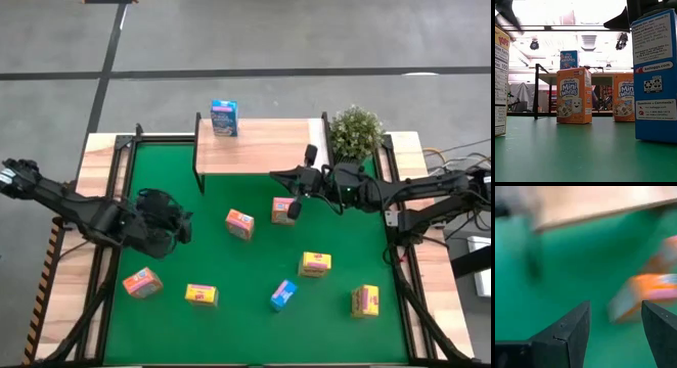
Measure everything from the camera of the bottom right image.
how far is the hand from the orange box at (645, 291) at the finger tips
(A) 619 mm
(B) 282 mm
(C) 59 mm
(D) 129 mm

D

